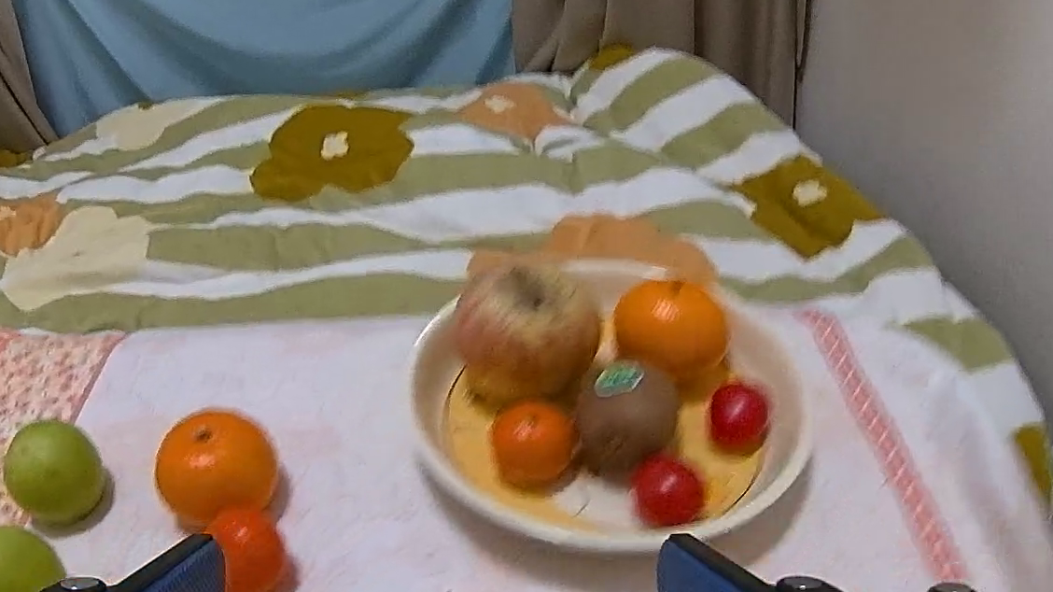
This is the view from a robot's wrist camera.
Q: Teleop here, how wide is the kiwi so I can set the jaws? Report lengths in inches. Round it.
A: 2 in
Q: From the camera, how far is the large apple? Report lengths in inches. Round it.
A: 12 in
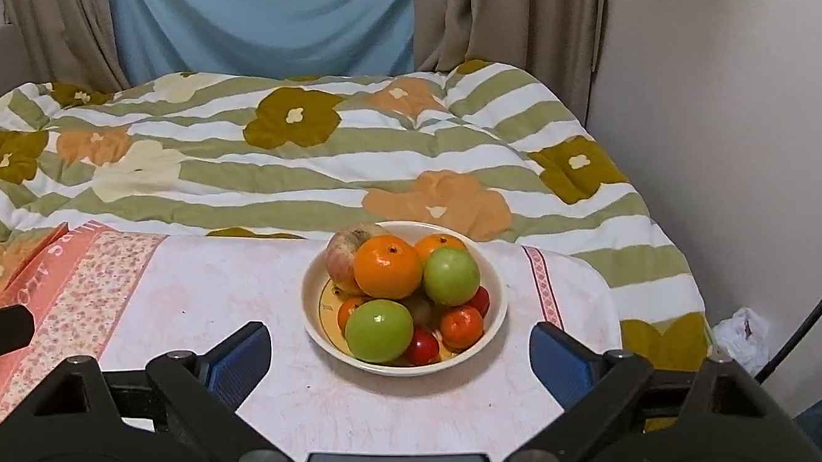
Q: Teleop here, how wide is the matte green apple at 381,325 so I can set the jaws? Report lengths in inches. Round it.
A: 2 in
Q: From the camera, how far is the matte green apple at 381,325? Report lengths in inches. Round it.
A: 14 in
